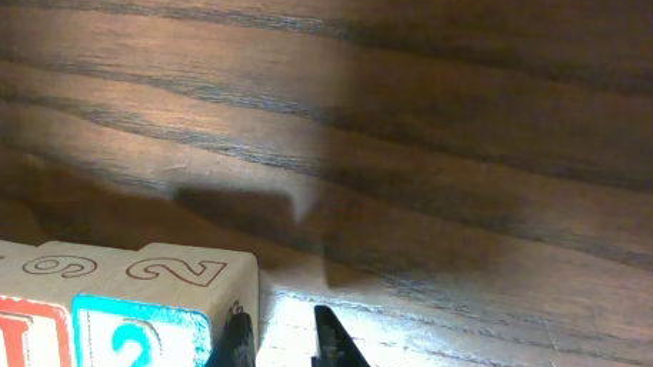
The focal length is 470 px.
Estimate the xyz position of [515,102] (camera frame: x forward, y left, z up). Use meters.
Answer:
(0.095, -0.036, 0.016)

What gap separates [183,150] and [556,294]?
0.284 feet

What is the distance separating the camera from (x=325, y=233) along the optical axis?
0.348ft

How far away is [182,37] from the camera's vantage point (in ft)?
0.33

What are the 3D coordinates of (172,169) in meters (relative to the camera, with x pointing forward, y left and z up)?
(0.108, 0.037, 0.003)

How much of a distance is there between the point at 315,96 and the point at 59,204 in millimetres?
73

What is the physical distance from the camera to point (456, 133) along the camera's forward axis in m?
0.10

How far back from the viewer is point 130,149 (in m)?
0.11

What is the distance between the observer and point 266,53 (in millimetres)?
99

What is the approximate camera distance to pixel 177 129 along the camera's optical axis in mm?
105

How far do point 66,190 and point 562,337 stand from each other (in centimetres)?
12.1

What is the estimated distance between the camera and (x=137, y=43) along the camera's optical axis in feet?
0.34

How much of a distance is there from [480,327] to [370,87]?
5.7cm

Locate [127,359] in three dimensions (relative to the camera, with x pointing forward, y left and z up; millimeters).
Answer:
(87, 39, -34)

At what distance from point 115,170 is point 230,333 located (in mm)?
55

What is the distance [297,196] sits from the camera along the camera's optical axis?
0.344 feet

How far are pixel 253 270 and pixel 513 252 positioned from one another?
2.21 inches

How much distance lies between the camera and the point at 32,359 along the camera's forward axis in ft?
0.29
